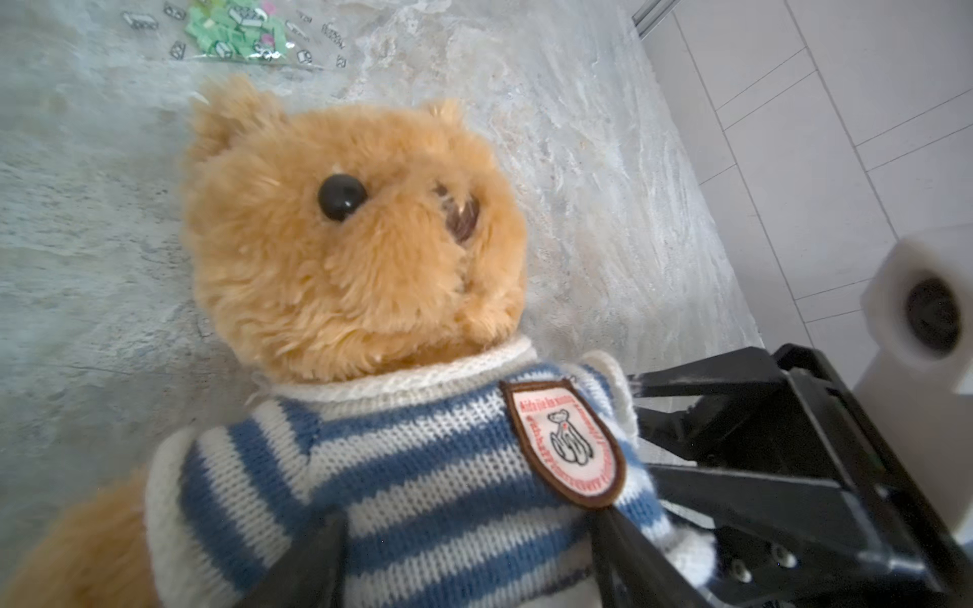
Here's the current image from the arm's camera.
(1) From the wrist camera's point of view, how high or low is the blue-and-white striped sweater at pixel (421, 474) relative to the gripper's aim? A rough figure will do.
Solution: Up 20 millimeters
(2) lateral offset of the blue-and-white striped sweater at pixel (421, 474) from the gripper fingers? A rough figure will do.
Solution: Left 11 millimeters
